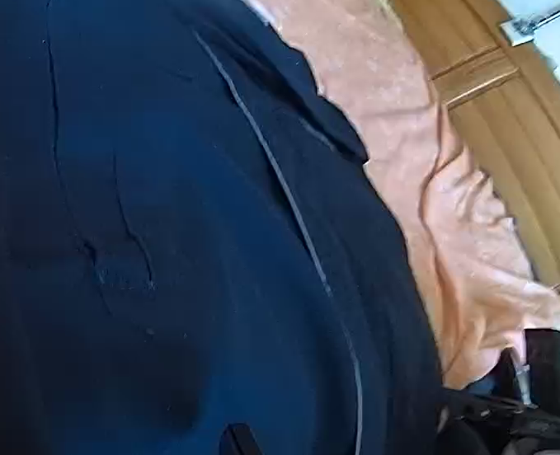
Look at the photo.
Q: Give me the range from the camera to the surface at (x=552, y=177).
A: 1.31m
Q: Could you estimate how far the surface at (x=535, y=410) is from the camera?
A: 0.40m
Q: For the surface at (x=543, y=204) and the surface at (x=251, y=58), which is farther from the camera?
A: the surface at (x=543, y=204)
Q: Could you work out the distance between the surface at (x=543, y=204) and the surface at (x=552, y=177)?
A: 0.08m
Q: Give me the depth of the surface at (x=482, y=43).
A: 1.46m
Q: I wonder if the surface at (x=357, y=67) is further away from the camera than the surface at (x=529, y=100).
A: no
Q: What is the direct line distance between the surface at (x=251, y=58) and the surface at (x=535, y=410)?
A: 0.39m
